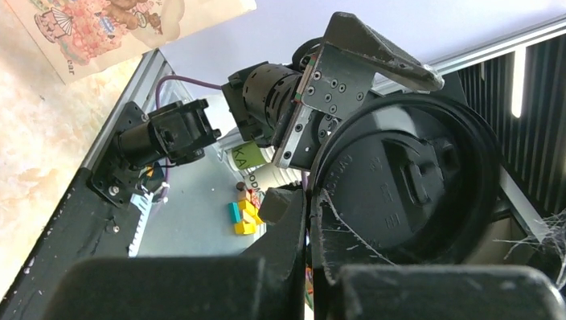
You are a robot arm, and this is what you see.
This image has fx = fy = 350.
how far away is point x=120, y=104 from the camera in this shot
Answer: Estimated at 59.7 centimeters.
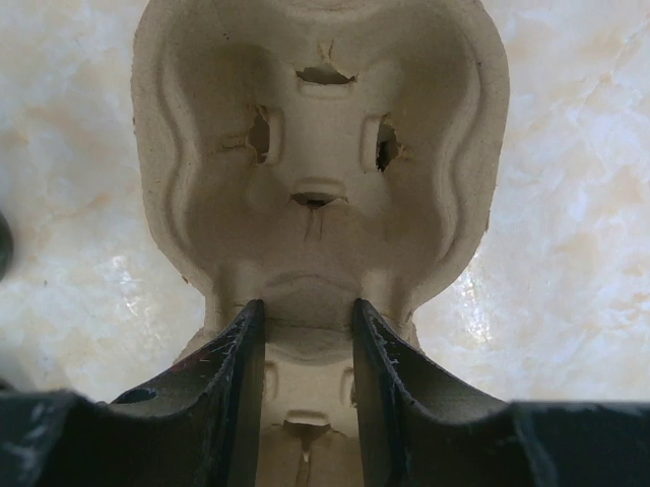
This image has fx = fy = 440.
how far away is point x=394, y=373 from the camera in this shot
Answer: Estimated at 8.5 centimeters.
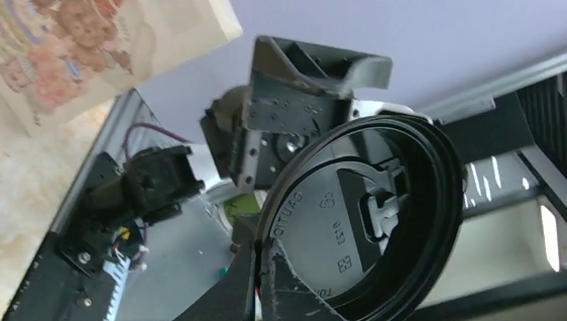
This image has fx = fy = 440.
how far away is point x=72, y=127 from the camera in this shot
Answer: Estimated at 60.0 centimeters.
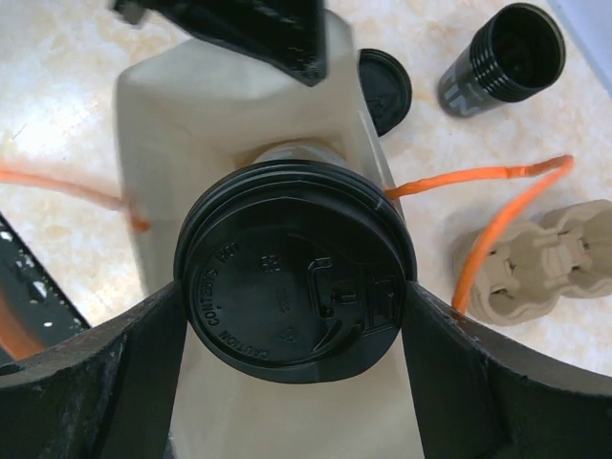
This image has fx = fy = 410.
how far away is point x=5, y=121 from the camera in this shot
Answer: Estimated at 41.1 centimeters.
